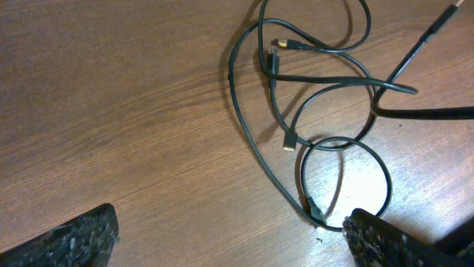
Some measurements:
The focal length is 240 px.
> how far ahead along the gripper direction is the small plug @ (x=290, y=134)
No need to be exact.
21 centimeters
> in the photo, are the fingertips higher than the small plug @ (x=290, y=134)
no
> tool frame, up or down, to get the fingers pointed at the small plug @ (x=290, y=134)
down
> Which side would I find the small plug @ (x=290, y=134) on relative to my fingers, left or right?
right
